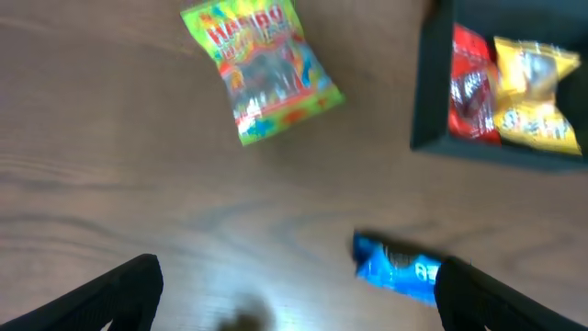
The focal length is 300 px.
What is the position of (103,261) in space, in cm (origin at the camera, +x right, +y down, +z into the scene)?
(-22.9, 11.4, 35.1)

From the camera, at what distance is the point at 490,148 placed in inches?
13.40

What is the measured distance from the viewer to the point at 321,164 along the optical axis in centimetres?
38.6

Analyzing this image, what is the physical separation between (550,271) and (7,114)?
721 millimetres

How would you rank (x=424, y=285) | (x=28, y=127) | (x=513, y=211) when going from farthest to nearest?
(x=513, y=211), (x=28, y=127), (x=424, y=285)

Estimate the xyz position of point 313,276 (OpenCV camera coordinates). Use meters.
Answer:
(0.022, 0.136, 0.367)

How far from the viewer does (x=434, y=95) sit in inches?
14.00

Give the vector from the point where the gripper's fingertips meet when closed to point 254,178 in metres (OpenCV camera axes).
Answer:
(-0.051, -0.017, 0.282)

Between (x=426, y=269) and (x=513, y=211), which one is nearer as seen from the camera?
(x=426, y=269)

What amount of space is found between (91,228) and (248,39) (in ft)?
0.976

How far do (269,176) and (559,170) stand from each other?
0.380 metres

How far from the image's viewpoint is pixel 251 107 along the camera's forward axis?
1.184 ft

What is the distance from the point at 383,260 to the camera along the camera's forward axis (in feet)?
1.100

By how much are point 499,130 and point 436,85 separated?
0.095 m

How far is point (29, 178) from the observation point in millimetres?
356

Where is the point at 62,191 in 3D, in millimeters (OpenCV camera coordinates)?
(-283, 31, 357)

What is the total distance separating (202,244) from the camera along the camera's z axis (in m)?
0.362

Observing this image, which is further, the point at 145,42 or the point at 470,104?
the point at 145,42

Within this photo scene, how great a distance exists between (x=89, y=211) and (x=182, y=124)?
0.152m

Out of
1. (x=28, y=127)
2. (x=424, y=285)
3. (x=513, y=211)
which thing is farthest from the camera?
(x=513, y=211)

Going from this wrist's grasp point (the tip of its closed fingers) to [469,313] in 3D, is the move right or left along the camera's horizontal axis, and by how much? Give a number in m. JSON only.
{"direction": "right", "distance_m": 0.045}

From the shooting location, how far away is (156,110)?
37.8 cm

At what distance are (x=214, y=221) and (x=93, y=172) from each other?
16.0 centimetres

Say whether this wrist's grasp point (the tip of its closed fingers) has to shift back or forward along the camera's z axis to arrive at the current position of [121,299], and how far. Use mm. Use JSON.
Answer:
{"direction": "back", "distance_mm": 17}

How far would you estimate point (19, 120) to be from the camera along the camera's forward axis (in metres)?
0.364

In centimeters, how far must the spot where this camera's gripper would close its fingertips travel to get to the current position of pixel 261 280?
29.0
